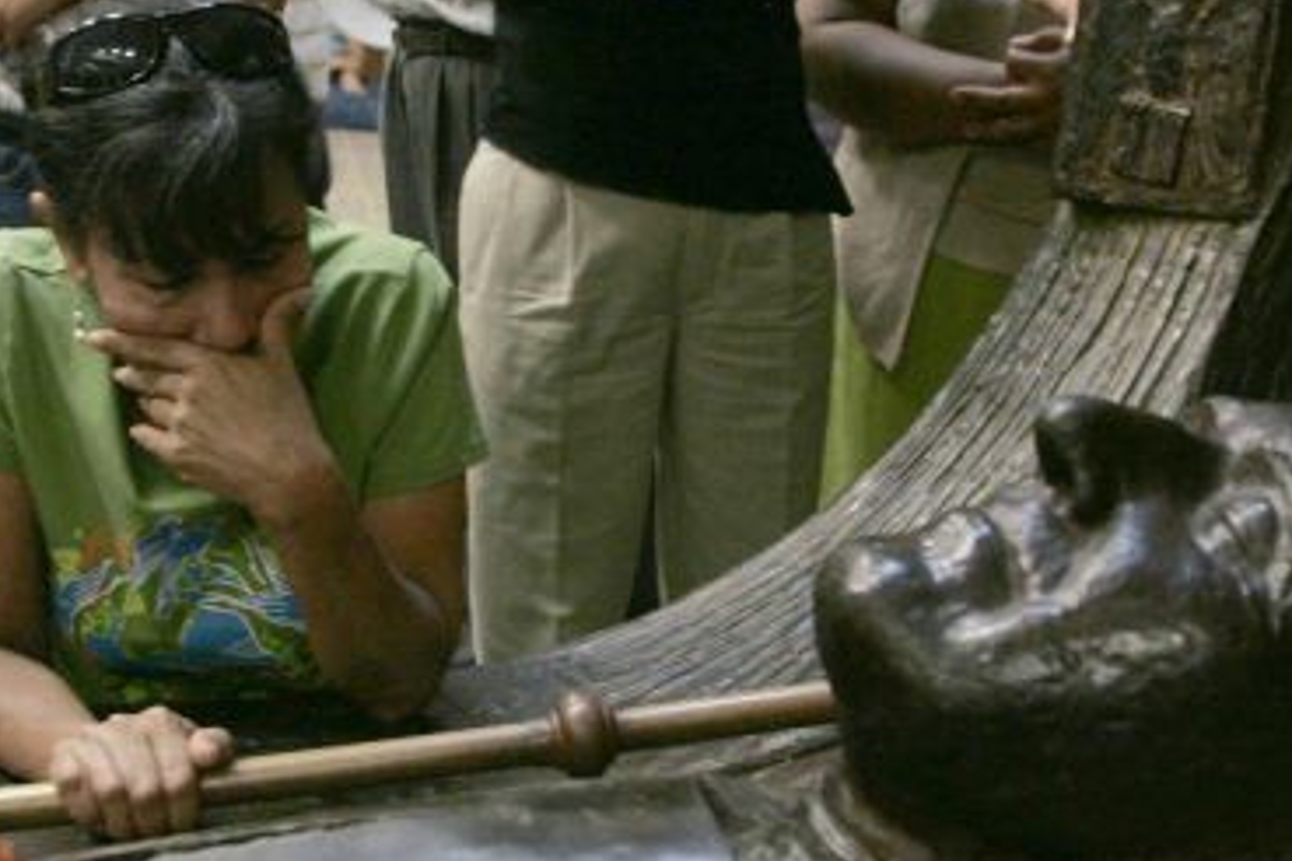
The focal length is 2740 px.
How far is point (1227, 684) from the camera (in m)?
1.307
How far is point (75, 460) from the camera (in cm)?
201.5
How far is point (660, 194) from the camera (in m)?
2.579
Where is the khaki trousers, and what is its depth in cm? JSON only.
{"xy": [628, 393], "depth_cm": 265.3}
